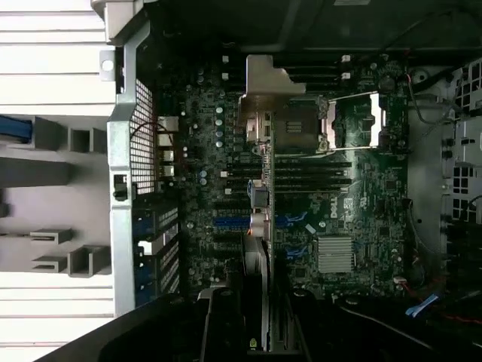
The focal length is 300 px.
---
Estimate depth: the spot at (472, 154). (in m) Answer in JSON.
{"answer_m": 0.287}
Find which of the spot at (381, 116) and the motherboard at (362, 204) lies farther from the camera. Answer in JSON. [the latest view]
{"answer": "motherboard at (362, 204)"}
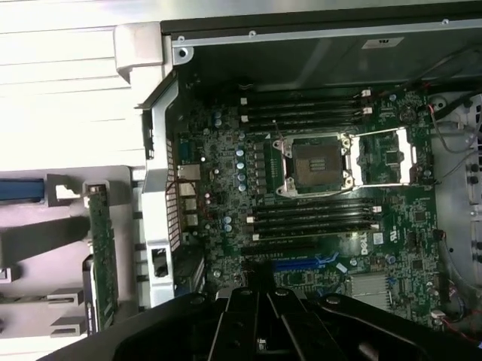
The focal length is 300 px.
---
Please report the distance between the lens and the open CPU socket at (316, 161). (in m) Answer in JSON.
{"answer_m": 0.354}
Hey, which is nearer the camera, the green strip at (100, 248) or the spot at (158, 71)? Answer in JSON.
{"answer": "spot at (158, 71)"}
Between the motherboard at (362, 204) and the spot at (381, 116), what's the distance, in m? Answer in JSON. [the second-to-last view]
{"answer_m": 0.113}
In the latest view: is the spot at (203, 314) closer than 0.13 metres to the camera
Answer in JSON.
{"answer": true}
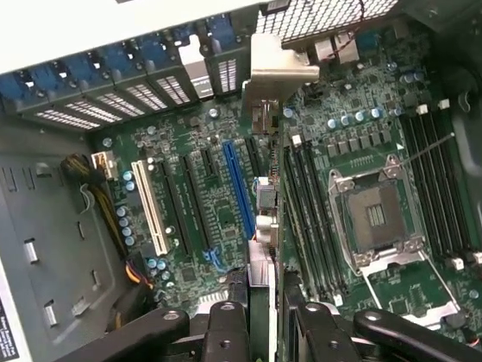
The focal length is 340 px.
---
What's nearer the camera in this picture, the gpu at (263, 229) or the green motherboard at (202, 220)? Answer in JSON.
{"answer": "gpu"}
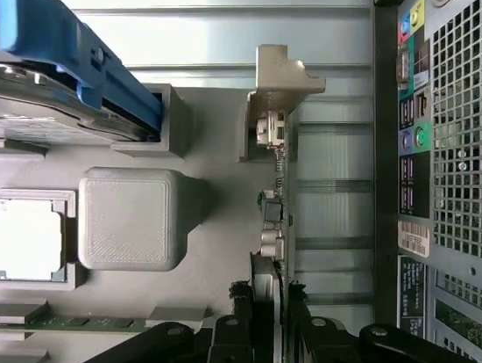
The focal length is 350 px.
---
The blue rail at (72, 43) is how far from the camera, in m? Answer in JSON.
{"answer_m": 0.092}
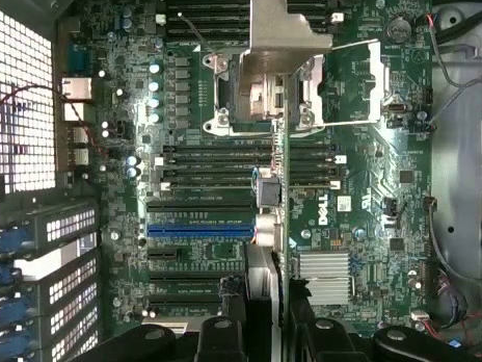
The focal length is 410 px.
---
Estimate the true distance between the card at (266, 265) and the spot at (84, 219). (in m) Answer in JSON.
{"answer_m": 0.220}
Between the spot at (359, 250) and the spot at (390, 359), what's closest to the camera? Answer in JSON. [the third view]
{"answer": "spot at (390, 359)"}
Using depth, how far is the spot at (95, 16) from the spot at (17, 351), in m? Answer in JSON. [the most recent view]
{"answer_m": 0.264}
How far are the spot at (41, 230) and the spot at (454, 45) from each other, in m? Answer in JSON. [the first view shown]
{"answer_m": 0.555}
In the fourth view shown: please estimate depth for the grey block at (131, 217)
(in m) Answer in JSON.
{"answer_m": 0.094}
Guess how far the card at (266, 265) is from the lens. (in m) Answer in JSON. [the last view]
{"answer_m": 0.146}
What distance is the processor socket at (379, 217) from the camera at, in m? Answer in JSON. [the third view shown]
{"answer_m": 0.315}
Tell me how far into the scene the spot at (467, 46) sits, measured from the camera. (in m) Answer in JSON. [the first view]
{"answer_m": 0.348}
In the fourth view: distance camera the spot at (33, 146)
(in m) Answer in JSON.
{"answer_m": 0.225}
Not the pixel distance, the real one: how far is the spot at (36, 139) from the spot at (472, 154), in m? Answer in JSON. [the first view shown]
{"answer_m": 0.472}
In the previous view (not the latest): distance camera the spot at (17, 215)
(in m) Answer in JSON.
{"answer_m": 0.221}
